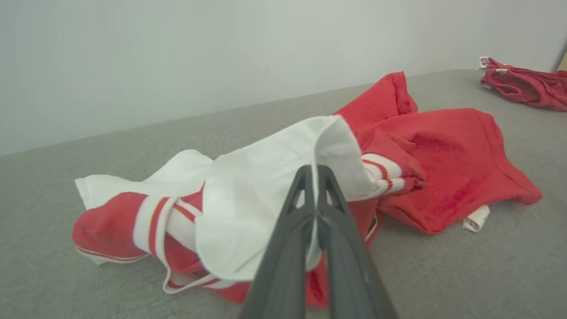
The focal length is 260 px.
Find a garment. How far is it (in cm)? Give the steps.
Pixel: (540, 89)
Endpoints: (531, 105), (537, 71)
Size in the image = √((537 − 531)² + (105 − 71)²) = 35 px
Physical size ≈ 5.7 cm
Depth = focal length × physical size ÷ size in the image = 260 × 5.7 ÷ 35 = 42.3 cm
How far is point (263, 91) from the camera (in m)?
0.625
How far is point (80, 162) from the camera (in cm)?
30.6
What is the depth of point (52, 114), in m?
0.472
